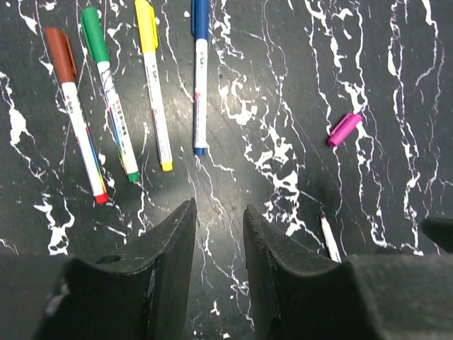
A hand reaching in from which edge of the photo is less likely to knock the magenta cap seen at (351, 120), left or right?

left

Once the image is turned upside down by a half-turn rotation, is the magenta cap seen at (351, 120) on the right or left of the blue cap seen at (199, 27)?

left

